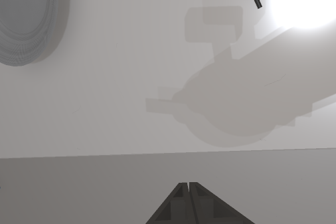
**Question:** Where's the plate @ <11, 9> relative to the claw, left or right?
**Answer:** Looks like left.

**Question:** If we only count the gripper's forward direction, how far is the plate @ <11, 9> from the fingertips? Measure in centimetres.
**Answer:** That'd be 22.5 centimetres.

